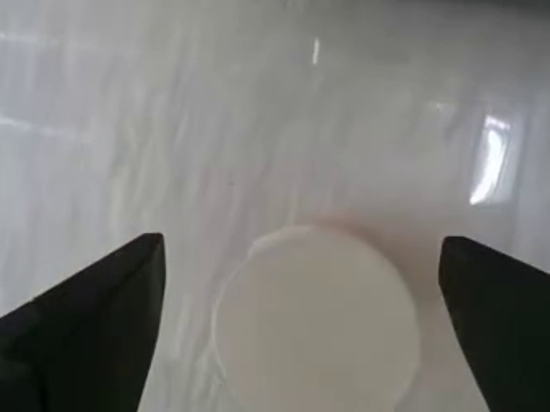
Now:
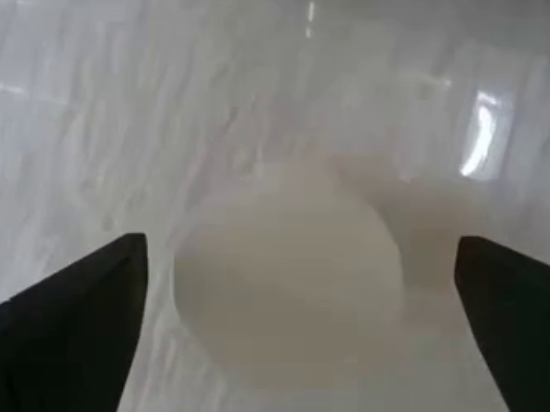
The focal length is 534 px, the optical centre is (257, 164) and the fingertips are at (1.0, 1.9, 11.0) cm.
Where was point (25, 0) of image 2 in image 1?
[71, 54]
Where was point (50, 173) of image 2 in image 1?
[97, 220]
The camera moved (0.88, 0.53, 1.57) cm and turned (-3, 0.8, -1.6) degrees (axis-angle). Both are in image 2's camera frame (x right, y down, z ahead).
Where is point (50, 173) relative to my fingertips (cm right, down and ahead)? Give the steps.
In image 1: (97, 220)
Lens distortion: small
Corrected for the turn = (97, 220) rotated by (3, -0.8, 1.6) degrees = (88, 187)
Parallax in x = 88 - 50 = 38 px
Pixels from centre = 88 - 257 = -169 px
Depth = (focal length * move right - pixels from centre * move ahead) / parallax = (534 * 0.88 - (-169) * 1.57) / 38 = (469.92 - (-265.33)) / 38 = 735.25 / 38 = 19.3 cm
Right of the camera = (x - centre x) * depth / focal length = (50 - 257) * 19.3 / 534 = -7.5 cm
Down from the camera = (y - centre y) * depth / focal length = (173 - 164) * 19.3 / 534 = 0.3 cm
Offset = (right, down, depth) - fingertips = (-7.5, 0.3, 19.3) - (1.0, 1.9, 11.0) = (-8.5, -1.6, 8.3) cm
Between the fingers? no
